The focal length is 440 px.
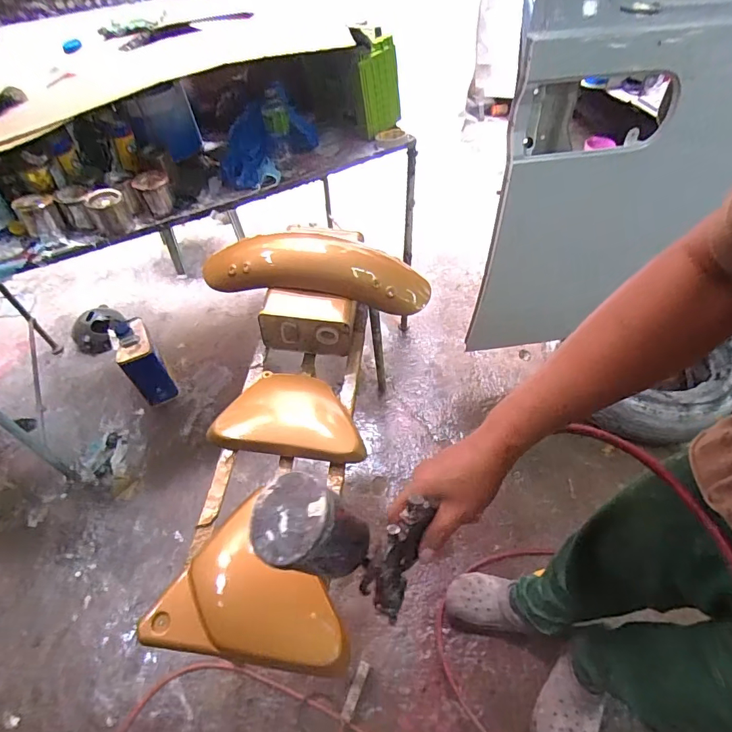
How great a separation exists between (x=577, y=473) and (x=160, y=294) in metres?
1.651

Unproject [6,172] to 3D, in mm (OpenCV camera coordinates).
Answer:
(-741, -399, 912)

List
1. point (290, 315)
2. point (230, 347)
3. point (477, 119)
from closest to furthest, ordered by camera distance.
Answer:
point (290, 315) → point (230, 347) → point (477, 119)

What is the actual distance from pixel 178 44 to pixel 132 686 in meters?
1.459

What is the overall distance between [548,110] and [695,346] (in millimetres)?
648

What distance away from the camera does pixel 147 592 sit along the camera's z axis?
111.6 centimetres

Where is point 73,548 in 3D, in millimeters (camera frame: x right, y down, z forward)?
(-787, 491, 1188)

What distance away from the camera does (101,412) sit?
1475mm

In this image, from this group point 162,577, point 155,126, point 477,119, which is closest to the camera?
point 155,126

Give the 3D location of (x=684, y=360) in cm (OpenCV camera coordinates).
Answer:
(28.6, -0.5, 39.6)

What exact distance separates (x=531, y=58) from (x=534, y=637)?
1.172 m

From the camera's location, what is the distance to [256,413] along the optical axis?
793mm

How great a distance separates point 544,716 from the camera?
0.893 meters

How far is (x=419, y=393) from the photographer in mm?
1424

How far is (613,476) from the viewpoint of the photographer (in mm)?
1196

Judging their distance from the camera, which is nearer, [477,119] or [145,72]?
[145,72]

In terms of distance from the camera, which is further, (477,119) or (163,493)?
(477,119)

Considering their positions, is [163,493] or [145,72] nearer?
[145,72]

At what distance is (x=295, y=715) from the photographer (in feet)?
3.239

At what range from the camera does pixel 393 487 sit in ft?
4.136

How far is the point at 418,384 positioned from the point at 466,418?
18.6 centimetres

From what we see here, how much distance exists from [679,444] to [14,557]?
1811 mm

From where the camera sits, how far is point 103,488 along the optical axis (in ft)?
4.292
